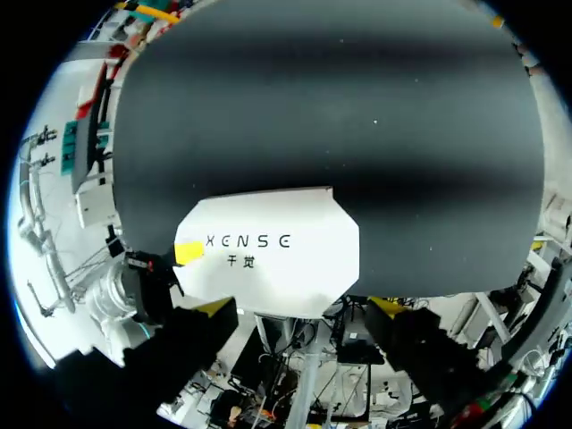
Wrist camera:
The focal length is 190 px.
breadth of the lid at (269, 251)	0.157 metres.
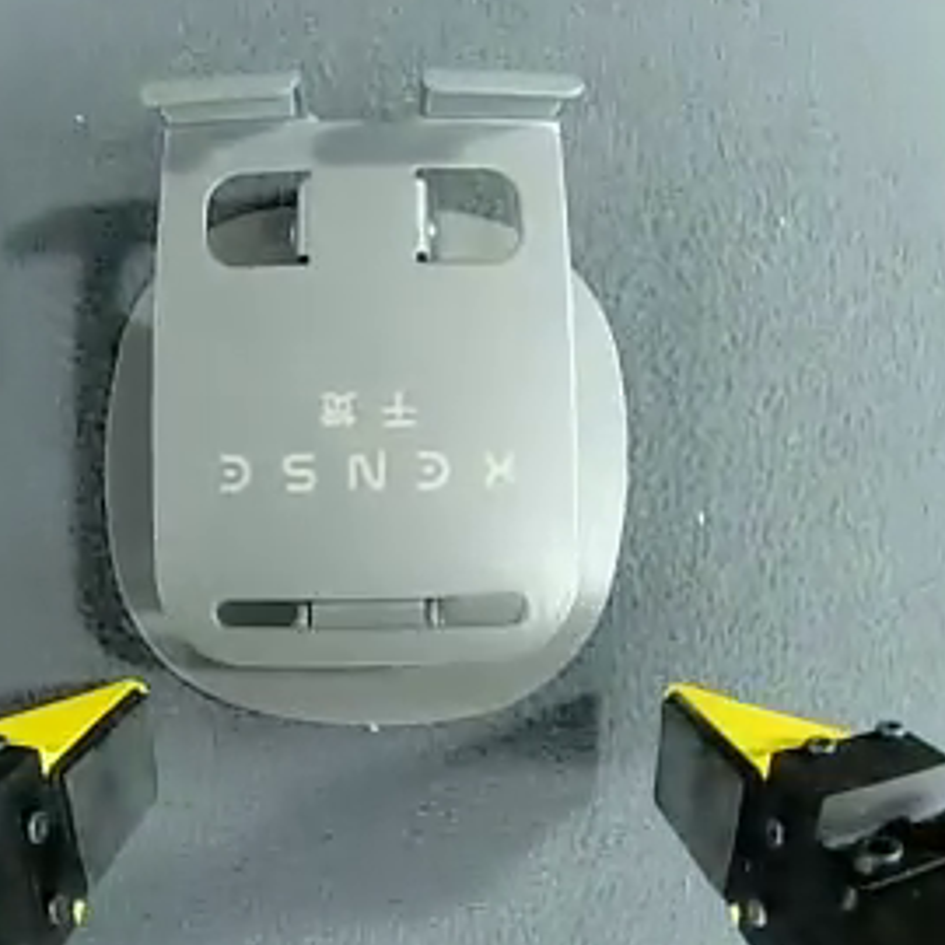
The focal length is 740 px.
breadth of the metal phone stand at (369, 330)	0.082 metres.
